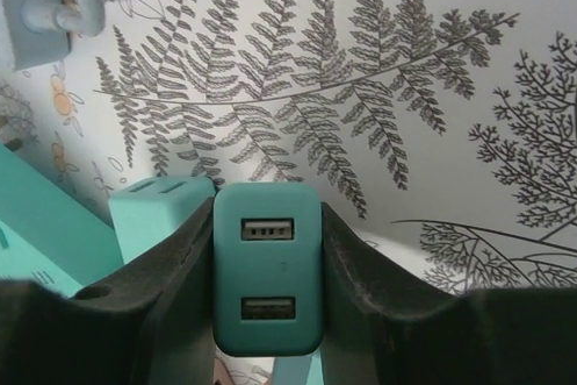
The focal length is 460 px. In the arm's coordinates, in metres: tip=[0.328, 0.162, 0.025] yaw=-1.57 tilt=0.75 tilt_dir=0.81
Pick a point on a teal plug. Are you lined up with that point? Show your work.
Teal plug: at (267, 257)
Going straight down, the gripper lands at: (290, 195)
Error right in the image ≈ 0.022 m (as if seen from straight overhead; perspective puts the point's pixel left of the landing spot)
Error up in the image ≈ 0.008 m (as if seen from straight overhead; perspective puts the point's pixel below the landing spot)
Image right, in the arm's axes = (cos(yaw), sin(yaw)) = (cos(-1.57), sin(-1.57)) = (0.001, -1.000)
Image up, in the arm's axes = (-sin(yaw), cos(yaw)) = (1.000, 0.001)
Move = error right * image right + error up * image up = 0.022 * (0.001, -1.000) + 0.008 * (1.000, 0.001) = (0.008, -0.022) m
Goal = tip + move = (0.328, 0.162) + (0.008, -0.022) = (0.336, 0.140) m
Distance to move = sqrt(0.008^2 + (-0.022)^2) = 0.023 m
Lined up (within 0.02 m)? 0.023 >= 0.02, so no
